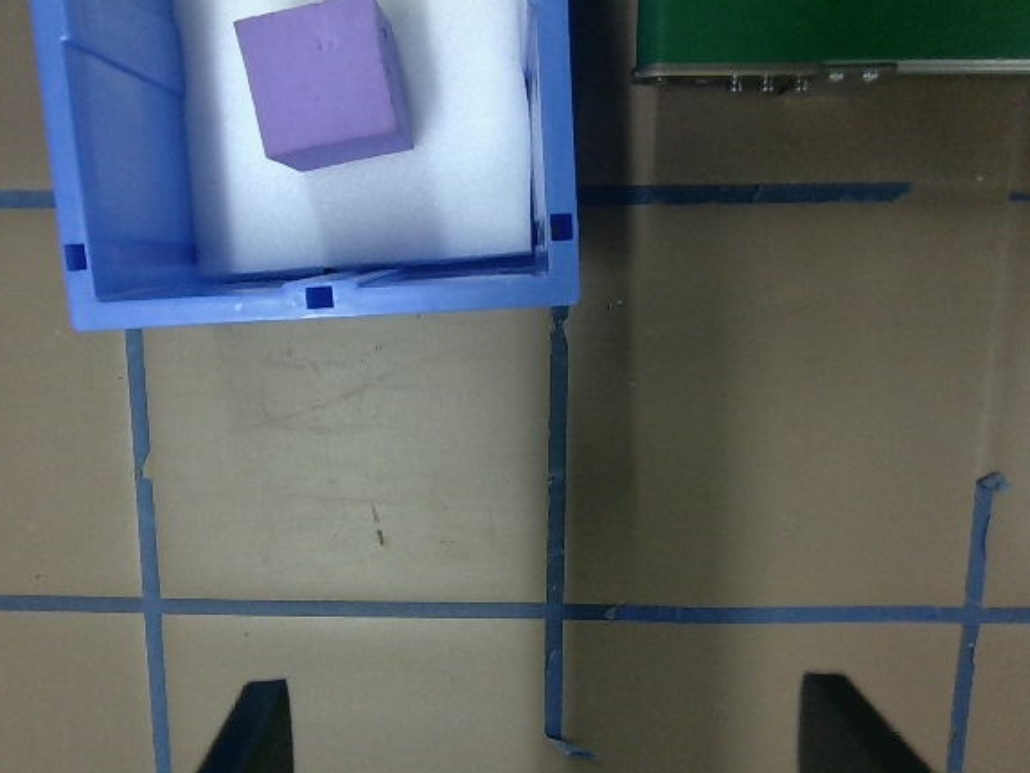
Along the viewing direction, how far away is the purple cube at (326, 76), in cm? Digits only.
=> 36.4
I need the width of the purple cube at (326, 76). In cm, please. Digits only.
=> 6.7
